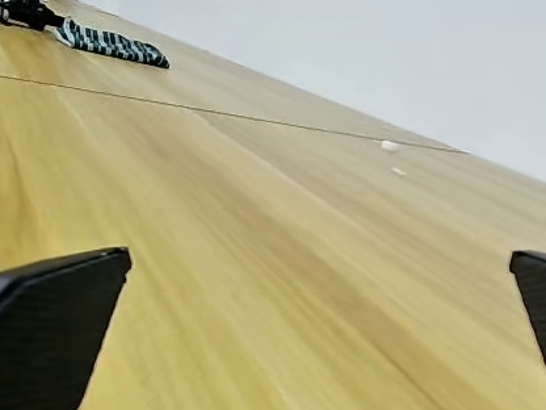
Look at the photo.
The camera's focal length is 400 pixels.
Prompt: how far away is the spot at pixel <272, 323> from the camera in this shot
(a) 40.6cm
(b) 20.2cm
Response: (b)

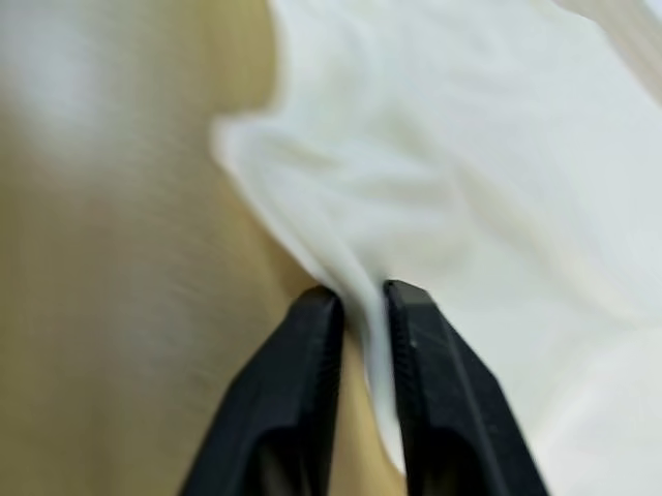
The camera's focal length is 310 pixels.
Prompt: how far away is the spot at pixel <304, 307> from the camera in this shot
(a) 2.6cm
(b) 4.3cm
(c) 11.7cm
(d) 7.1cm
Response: (d)

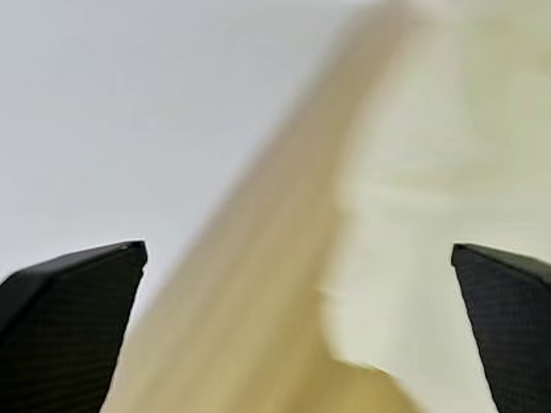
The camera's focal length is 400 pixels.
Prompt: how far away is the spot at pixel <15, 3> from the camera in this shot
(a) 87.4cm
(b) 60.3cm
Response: (b)

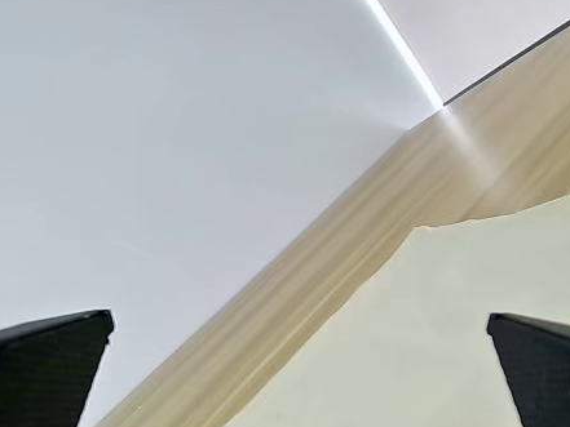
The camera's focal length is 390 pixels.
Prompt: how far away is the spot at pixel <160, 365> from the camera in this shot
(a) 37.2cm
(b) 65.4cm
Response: (b)

